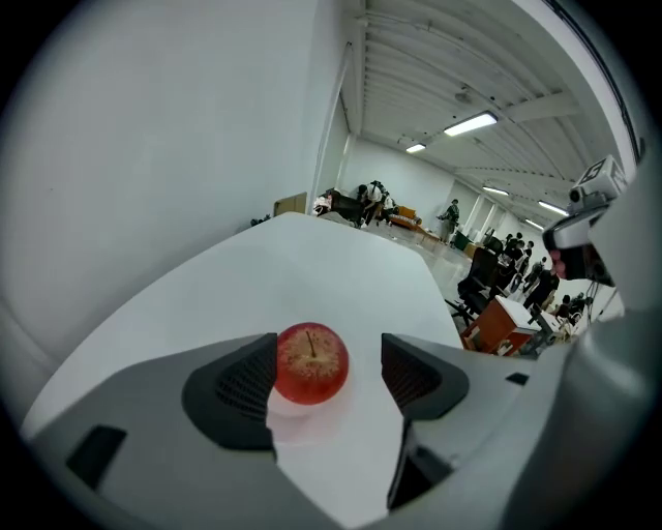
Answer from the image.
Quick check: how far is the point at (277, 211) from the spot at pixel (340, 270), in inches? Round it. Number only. 28
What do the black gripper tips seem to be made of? Rubber or plastic
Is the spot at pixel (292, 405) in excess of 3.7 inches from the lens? yes
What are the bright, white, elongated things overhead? They are ceiling lights.
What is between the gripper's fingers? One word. Apple
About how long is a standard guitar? About one metre
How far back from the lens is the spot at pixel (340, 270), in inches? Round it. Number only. 15
